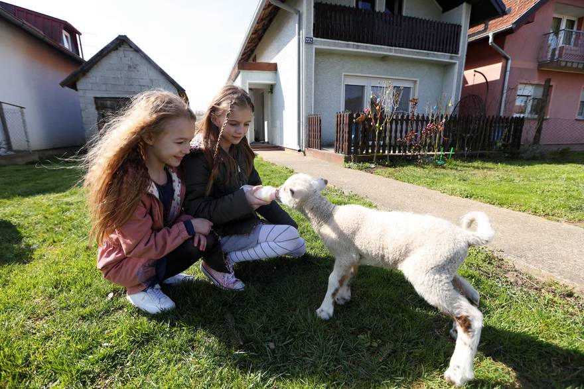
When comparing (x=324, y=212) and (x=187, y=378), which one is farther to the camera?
(x=324, y=212)

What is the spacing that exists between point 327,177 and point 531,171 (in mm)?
5930

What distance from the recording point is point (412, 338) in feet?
6.29

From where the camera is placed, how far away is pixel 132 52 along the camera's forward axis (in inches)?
453

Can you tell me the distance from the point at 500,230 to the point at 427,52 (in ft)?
37.3

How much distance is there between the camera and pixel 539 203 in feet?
14.7

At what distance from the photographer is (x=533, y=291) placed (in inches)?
91.1

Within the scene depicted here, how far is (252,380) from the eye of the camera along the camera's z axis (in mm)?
1630

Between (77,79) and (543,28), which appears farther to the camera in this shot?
(543,28)

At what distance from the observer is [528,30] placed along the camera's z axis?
45.2ft

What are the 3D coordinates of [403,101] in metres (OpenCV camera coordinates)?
(5.28, -4.38, 13.21)

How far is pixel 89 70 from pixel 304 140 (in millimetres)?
9135

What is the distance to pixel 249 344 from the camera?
189cm

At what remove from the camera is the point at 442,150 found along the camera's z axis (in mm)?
8906

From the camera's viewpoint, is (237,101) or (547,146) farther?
(547,146)

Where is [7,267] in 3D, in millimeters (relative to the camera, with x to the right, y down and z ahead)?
(-2813, 722, 2770)

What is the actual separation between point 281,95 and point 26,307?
12078 millimetres

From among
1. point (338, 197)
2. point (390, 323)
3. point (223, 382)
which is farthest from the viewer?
point (338, 197)

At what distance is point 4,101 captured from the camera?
35.5ft

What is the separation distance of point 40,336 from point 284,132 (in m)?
11.7

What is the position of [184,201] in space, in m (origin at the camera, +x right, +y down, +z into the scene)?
(-0.92, 0.06, 2.40)

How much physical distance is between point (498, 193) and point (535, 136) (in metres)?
11.5

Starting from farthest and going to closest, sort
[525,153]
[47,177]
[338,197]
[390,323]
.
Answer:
[525,153] → [47,177] → [338,197] → [390,323]
